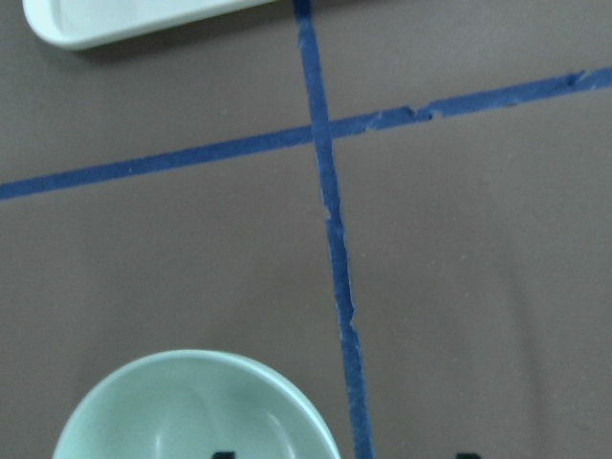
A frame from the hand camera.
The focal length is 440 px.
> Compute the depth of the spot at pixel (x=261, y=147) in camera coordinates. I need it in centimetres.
24.9
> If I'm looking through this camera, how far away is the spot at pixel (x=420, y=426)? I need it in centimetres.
22.3
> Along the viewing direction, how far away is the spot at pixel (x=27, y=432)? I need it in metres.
0.261
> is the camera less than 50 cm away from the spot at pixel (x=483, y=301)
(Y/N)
Y
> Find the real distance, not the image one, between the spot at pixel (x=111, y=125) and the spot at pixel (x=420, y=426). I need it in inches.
9.5
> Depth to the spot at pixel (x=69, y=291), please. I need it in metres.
0.263
